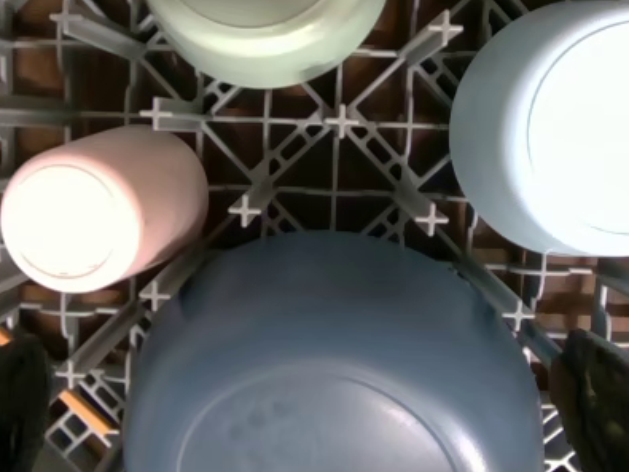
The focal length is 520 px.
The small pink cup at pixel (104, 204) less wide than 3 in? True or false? true
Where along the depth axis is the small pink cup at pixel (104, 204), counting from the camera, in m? 0.195 m
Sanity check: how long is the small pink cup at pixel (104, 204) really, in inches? 3.9 in
